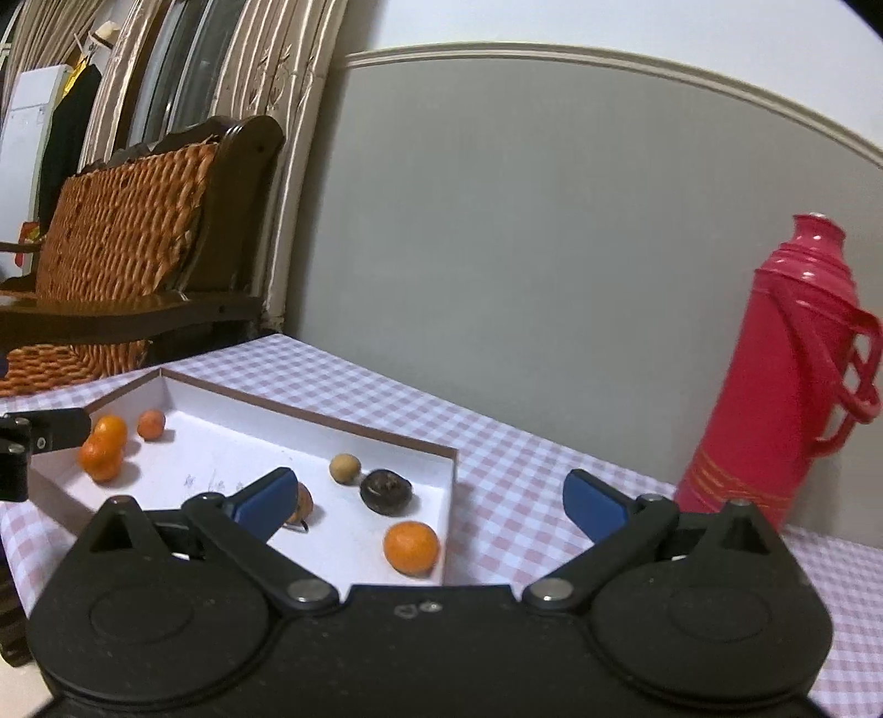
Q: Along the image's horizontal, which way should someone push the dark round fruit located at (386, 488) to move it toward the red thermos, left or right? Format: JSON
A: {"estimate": "right"}
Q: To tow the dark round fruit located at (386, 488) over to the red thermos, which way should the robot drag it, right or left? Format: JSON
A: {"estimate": "right"}
